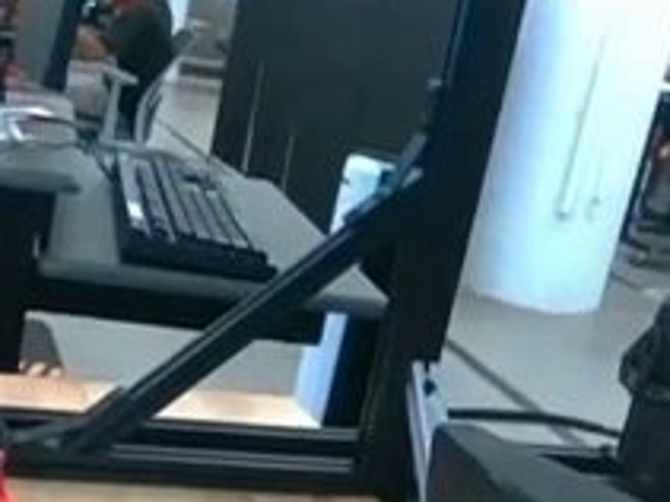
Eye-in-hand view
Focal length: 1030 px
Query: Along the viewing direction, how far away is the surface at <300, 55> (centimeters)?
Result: approx. 386.2 centimeters
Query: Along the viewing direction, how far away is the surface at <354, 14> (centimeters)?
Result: approx. 364.5 centimeters
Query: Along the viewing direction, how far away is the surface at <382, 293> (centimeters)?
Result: approx. 73.6 centimeters
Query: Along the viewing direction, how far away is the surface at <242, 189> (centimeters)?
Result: approx. 134.1 centimeters
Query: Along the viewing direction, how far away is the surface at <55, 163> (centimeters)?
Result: approx. 97.5 centimeters
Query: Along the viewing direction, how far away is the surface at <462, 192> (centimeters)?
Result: approx. 71.1 centimeters
